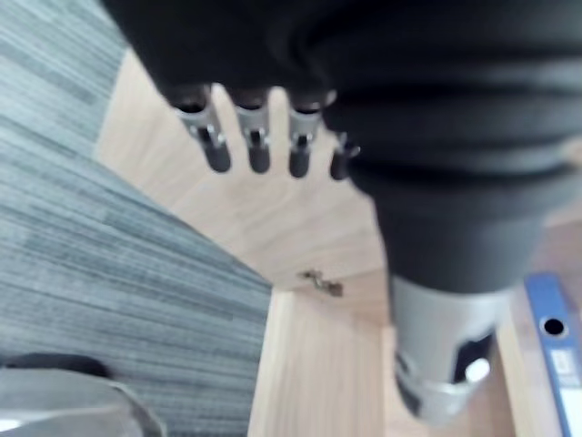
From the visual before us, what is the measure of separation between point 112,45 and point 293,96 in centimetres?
66.6

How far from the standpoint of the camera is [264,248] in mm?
477

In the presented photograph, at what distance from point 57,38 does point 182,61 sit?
2.107 ft

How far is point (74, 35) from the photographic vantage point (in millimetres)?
497

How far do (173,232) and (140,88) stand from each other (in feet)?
0.98

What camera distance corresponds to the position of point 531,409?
24.8 centimetres

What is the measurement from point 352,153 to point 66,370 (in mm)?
498

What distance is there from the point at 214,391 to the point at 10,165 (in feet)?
1.56

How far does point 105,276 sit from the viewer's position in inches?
16.99

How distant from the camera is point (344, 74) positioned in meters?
0.05

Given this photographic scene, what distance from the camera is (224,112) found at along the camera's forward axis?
0.27m

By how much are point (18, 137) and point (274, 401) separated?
588 mm

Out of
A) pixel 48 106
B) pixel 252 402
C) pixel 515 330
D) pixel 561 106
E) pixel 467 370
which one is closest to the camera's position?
pixel 561 106

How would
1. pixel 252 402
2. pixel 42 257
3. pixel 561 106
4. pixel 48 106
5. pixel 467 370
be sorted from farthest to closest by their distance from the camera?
pixel 252 402
pixel 48 106
pixel 42 257
pixel 467 370
pixel 561 106

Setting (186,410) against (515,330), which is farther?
(186,410)

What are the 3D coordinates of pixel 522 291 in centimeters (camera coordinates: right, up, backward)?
(28.7, -8.6, -34.9)

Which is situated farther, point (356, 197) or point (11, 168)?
point (11, 168)

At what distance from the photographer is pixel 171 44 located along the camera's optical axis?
5.8cm

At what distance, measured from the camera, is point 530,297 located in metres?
0.36

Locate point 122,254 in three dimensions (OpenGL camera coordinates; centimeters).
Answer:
(-29.3, -5.0, -45.6)

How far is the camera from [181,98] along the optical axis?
0.306 ft

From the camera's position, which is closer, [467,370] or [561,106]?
[561,106]

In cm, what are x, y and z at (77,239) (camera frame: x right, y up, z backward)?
(-33.9, -2.4, -42.2)
